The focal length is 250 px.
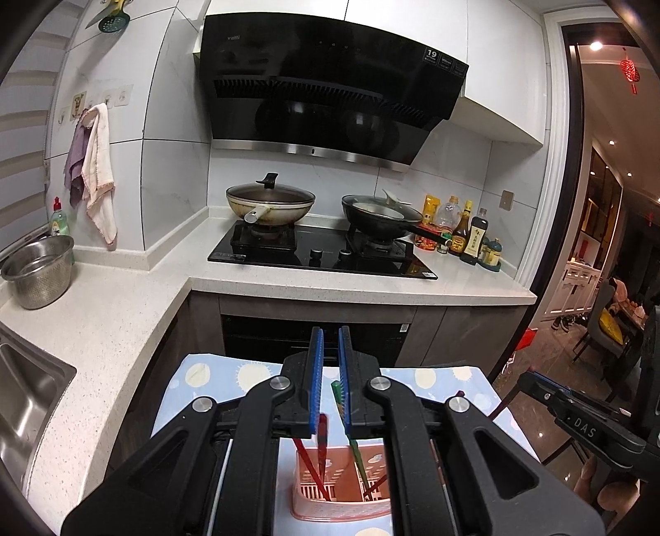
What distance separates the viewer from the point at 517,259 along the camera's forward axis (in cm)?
96.5

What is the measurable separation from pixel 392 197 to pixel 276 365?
2.242ft

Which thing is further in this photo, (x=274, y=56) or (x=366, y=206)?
(x=366, y=206)

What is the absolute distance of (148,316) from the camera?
0.419 meters

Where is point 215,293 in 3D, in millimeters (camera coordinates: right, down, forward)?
(-310, 70, 632)

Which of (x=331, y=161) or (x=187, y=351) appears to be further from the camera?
(x=331, y=161)

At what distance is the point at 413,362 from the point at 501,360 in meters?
0.598

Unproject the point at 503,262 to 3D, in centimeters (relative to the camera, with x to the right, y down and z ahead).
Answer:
(86.3, -2.5, 106.4)

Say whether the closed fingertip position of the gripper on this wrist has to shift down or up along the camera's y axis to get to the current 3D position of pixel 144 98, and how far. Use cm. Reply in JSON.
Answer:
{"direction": "up", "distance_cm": 44.8}

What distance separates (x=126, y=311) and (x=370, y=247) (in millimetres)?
816

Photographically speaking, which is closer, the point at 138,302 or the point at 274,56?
the point at 138,302

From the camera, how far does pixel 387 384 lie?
0.076 metres

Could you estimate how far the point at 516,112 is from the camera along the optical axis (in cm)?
68.0

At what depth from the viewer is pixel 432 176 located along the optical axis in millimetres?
1169

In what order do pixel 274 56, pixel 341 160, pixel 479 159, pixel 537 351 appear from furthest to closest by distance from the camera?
pixel 537 351 > pixel 479 159 > pixel 341 160 > pixel 274 56

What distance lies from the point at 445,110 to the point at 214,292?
0.960 meters

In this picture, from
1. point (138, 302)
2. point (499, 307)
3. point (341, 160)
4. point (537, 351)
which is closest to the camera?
point (138, 302)

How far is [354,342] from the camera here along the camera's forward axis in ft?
2.551

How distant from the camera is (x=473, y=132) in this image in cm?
108.2

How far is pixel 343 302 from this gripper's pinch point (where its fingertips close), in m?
0.574

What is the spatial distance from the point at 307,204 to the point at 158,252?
1.637ft

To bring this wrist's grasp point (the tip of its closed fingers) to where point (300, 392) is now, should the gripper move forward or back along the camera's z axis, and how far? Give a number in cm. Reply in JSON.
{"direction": "back", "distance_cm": 5.4}

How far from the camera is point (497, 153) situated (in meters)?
1.081

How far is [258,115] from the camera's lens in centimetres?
83.1

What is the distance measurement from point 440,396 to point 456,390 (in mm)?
48

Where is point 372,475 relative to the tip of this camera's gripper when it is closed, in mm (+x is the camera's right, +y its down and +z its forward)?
(53, 228, 109)

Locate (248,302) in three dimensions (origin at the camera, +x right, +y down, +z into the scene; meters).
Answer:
(-0.224, 0.095, 0.659)
